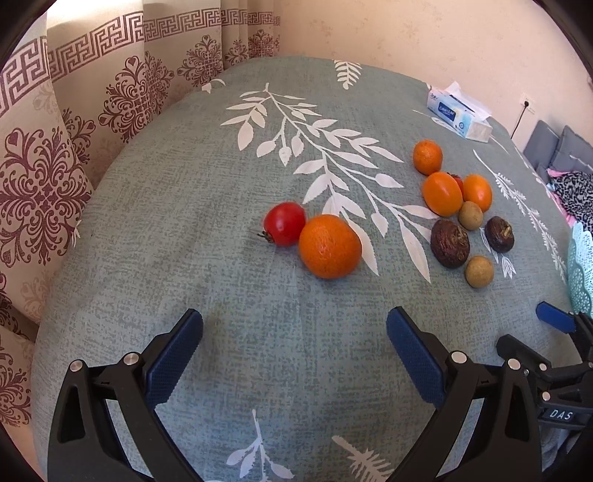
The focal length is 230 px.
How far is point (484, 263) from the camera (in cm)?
13.0
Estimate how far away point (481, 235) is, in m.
0.173
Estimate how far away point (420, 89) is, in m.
0.378
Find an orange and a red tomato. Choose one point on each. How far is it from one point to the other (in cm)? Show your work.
Orange: at (330, 247), depth ~ 12.0 cm
Red tomato: at (284, 223), depth ~ 13.6 cm
Gap across the image ~ 2.8 cm
Depth gap = 13.6 - 12.0 = 1.6 cm
Total distance = sqrt(gap across the image**2 + depth gap**2) = sqrt(2.8**2 + 1.6**2) = 3.2 cm
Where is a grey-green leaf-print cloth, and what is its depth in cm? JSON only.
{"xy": [222, 282], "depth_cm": 13.1}
